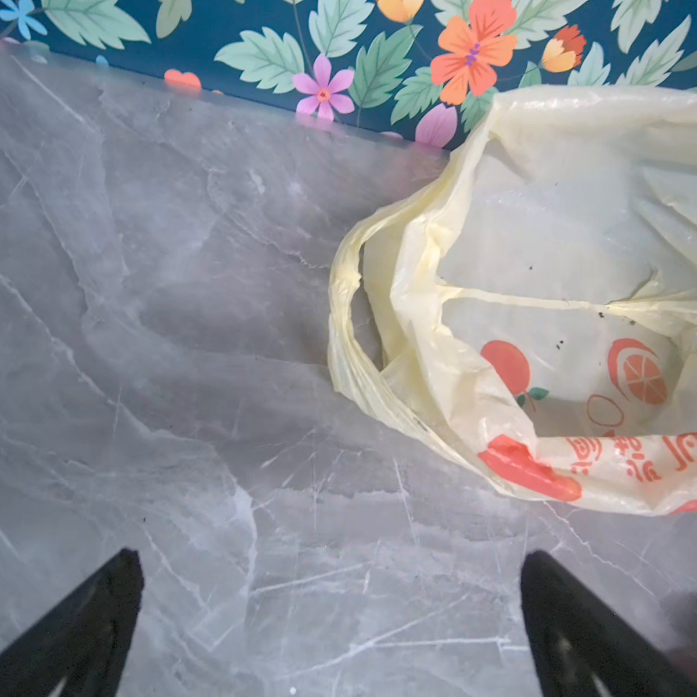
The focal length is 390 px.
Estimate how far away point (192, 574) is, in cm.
20.7
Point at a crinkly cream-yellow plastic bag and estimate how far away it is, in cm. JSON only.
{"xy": [621, 313], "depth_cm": 37.3}
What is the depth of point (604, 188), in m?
0.36
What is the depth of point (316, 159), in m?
0.35
